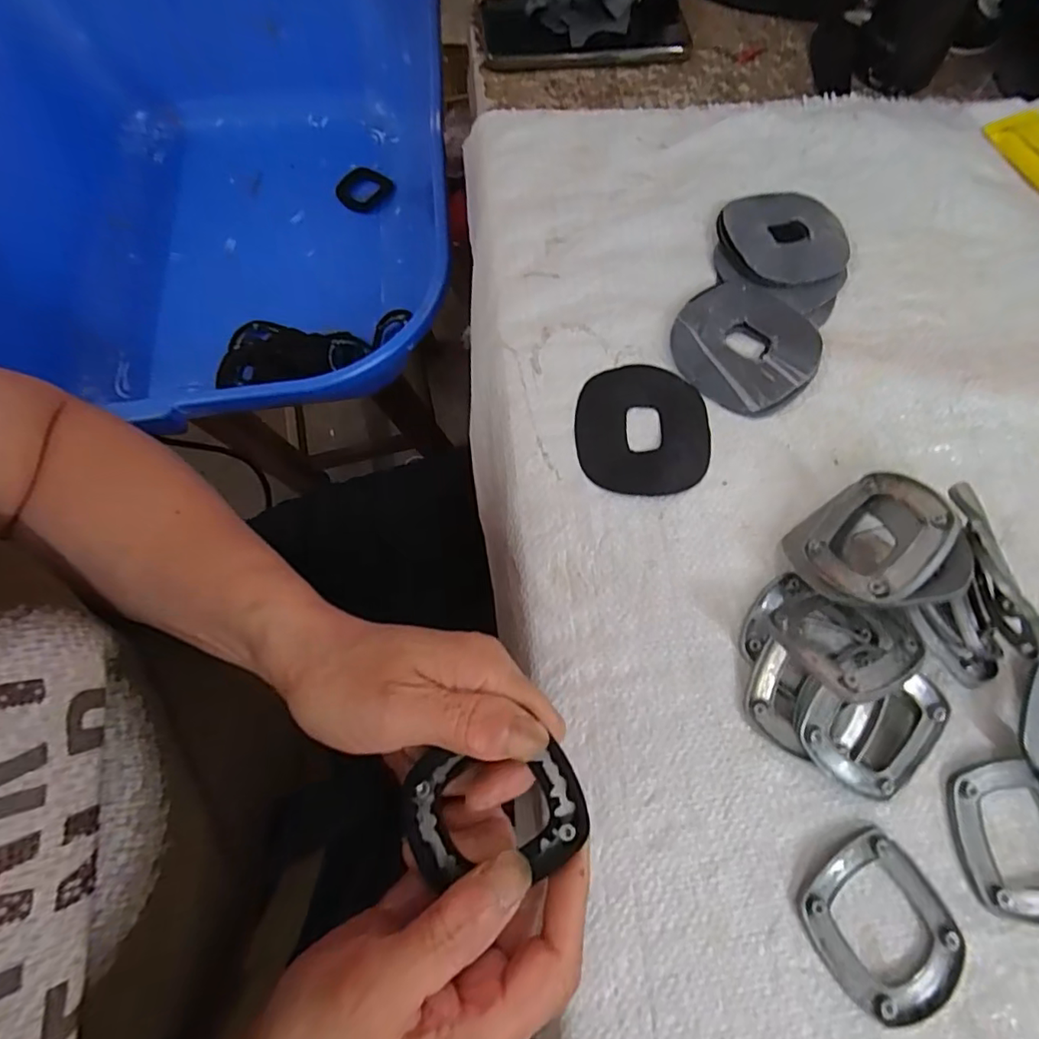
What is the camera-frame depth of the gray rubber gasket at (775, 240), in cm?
37.4
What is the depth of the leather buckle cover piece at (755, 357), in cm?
34.1
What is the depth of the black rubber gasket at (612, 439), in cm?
32.2
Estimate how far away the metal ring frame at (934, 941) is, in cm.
23.8
